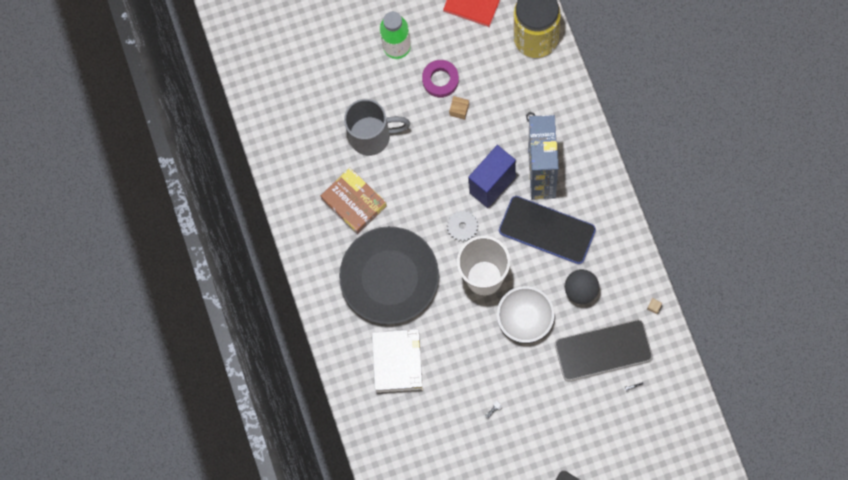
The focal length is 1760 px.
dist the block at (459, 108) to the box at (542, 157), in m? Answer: 0.24
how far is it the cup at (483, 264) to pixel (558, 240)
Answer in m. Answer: 0.13
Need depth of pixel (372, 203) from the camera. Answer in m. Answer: 2.87
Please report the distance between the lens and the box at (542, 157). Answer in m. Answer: 2.72
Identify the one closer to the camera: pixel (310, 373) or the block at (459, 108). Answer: block at (459, 108)
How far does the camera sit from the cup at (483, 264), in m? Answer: 2.86
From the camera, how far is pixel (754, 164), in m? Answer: 3.57
